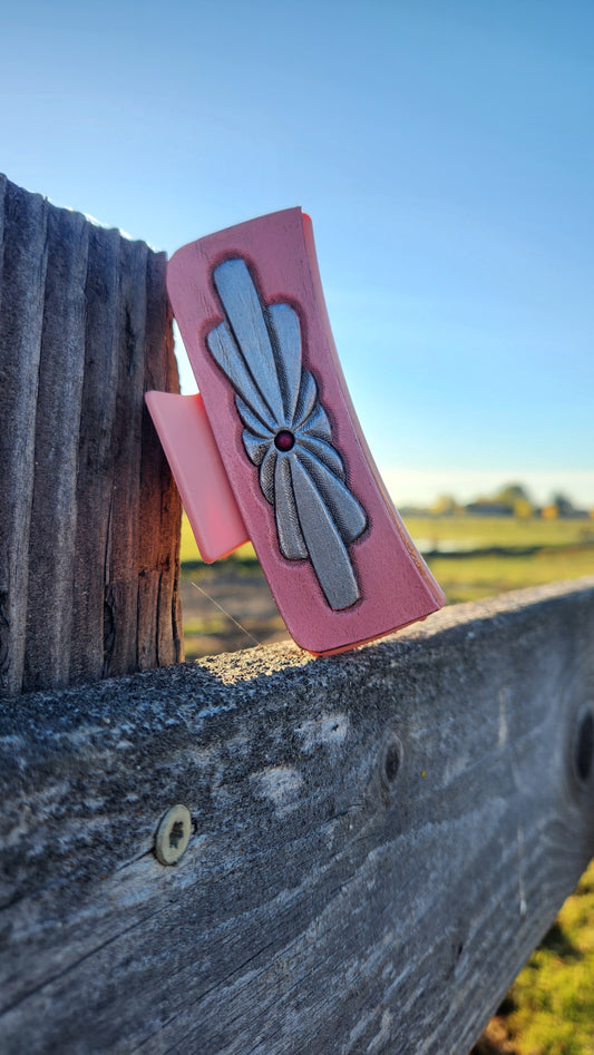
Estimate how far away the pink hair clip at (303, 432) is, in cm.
14.5
